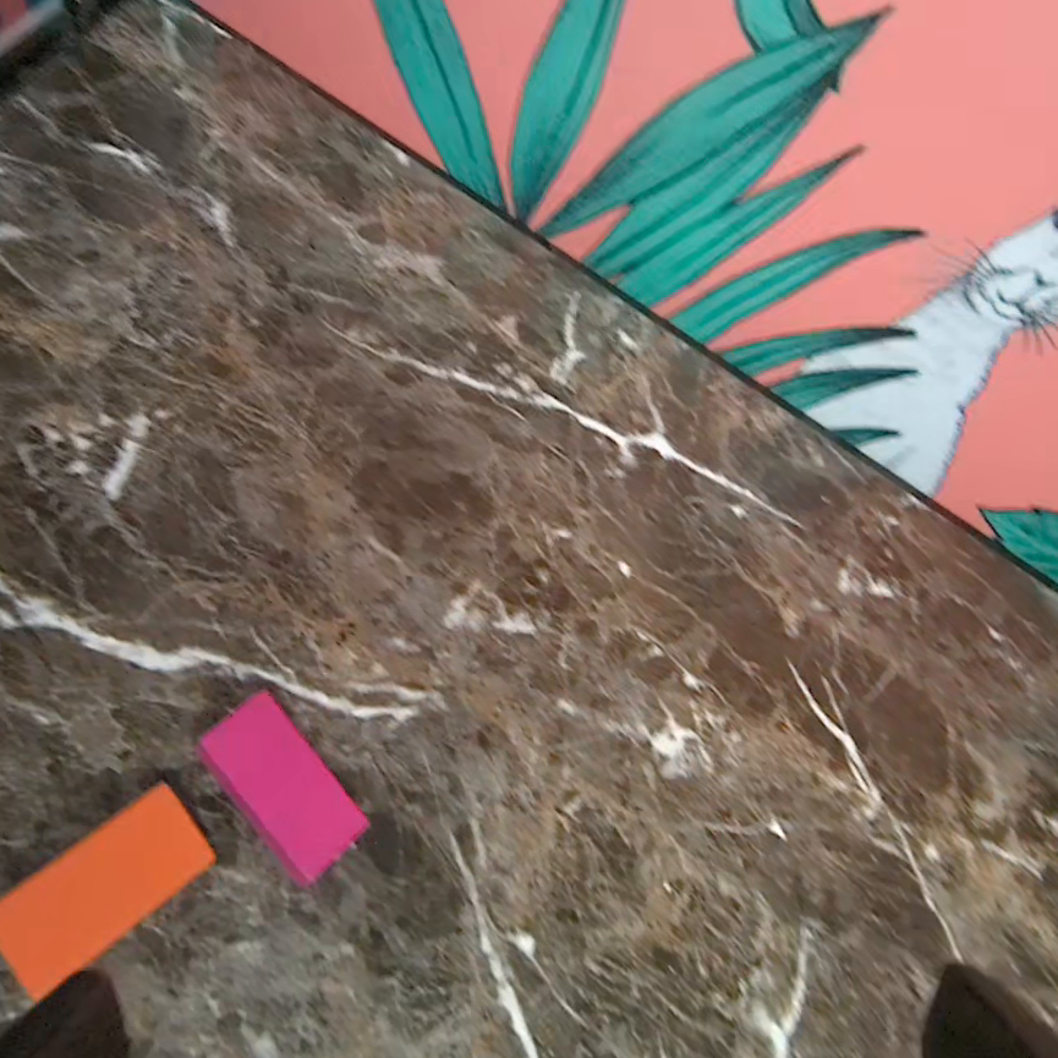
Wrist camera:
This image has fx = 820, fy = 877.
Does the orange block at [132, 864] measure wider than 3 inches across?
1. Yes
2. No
2

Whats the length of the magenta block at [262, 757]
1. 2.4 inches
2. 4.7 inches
1

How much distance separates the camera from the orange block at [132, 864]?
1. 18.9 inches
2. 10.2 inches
2

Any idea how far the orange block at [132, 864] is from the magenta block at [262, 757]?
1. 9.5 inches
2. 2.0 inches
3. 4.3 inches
2

